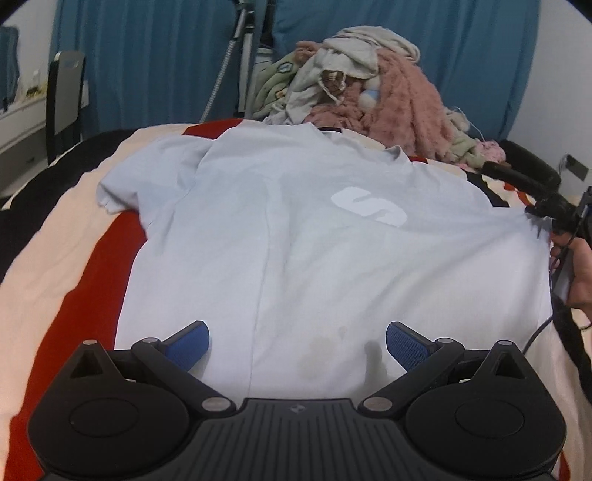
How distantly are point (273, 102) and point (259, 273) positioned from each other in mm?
1124

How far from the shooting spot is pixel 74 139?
95.9 centimetres

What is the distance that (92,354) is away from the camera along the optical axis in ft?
0.23

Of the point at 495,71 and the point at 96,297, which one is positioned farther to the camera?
the point at 495,71

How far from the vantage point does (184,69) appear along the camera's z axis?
1.14 m

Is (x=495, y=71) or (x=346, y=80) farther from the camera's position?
(x=495, y=71)

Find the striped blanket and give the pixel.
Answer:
(48,259)

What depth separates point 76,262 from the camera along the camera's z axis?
20.9cm

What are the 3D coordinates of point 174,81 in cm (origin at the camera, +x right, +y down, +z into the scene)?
(-67.0, -95.2, 117.4)

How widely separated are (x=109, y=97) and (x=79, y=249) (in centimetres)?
157.5

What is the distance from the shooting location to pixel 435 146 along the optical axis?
96.3cm

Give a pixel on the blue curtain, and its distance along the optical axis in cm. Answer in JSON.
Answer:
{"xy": [155, 62], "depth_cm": 107.7}

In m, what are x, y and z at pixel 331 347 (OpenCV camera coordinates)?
(0.023, 0.064, 0.189)

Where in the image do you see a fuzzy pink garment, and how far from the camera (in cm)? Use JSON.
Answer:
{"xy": [406, 108], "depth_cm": 86.9}

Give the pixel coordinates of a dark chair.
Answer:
(64, 96)

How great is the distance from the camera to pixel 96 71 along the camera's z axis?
1.01 meters

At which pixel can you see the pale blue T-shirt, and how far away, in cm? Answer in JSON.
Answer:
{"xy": [296, 240], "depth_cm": 27.3}

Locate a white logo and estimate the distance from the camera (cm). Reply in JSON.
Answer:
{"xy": [369, 206], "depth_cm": 34.5}

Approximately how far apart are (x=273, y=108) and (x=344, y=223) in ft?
3.34

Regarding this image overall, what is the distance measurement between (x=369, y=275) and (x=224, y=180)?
21.4 centimetres

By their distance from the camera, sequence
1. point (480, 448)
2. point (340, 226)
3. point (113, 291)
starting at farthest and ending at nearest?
point (340, 226), point (113, 291), point (480, 448)

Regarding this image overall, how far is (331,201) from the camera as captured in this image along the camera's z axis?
0.34m

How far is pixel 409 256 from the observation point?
0.28m
